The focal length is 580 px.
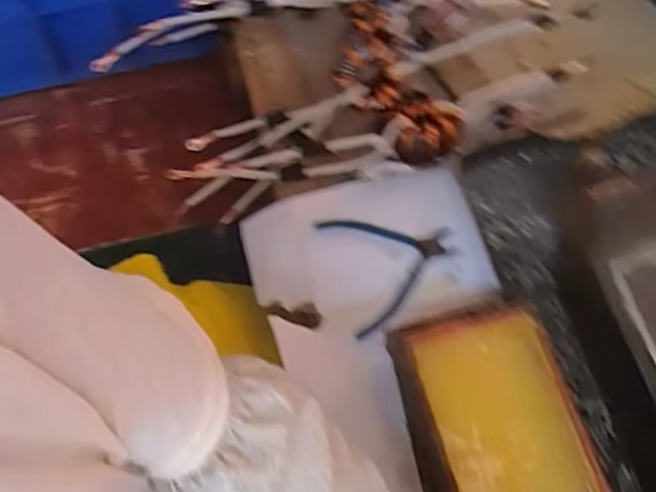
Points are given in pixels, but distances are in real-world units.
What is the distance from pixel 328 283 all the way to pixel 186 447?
1.067ft

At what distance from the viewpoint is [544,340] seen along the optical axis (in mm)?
542

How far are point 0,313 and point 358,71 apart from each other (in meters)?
0.516

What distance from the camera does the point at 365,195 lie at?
62.7 cm

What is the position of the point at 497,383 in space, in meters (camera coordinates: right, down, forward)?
(0.146, 0.120, 0.528)

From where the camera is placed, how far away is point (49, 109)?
2.430 ft

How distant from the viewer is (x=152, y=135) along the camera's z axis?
2.474 ft

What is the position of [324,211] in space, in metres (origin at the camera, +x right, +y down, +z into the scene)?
(-0.006, -0.038, 0.618)

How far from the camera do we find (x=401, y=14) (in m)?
0.673

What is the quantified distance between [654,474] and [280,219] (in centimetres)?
42.7

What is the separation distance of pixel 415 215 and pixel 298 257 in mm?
134

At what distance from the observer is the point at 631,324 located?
20.99 inches

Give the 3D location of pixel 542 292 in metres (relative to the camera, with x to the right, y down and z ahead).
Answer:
(0.220, 0.047, 0.630)

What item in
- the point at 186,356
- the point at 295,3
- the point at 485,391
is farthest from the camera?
the point at 295,3

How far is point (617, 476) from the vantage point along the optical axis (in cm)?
58.0

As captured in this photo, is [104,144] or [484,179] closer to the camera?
[484,179]

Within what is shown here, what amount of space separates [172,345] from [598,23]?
719mm

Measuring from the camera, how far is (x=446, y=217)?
2.076 ft

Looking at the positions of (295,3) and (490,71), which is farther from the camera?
(490,71)

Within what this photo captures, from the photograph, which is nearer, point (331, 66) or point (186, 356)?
point (186, 356)

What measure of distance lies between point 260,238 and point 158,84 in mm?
332

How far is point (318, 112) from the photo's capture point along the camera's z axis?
64.9 centimetres

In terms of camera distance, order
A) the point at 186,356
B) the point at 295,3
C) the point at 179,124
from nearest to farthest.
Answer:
1. the point at 186,356
2. the point at 295,3
3. the point at 179,124
